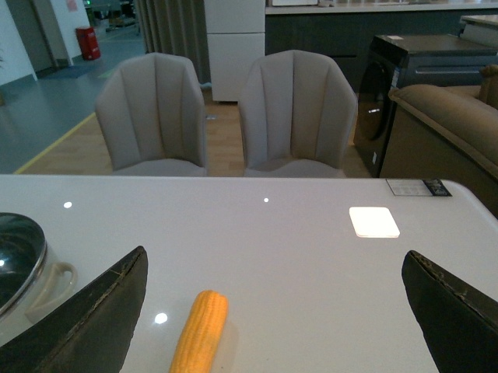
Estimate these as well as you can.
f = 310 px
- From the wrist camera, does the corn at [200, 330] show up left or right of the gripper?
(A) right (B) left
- B
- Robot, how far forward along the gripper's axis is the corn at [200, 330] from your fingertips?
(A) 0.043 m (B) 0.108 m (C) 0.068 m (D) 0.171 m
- D
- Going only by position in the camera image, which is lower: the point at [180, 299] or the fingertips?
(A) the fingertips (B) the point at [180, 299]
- B
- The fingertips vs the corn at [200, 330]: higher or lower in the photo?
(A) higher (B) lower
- A
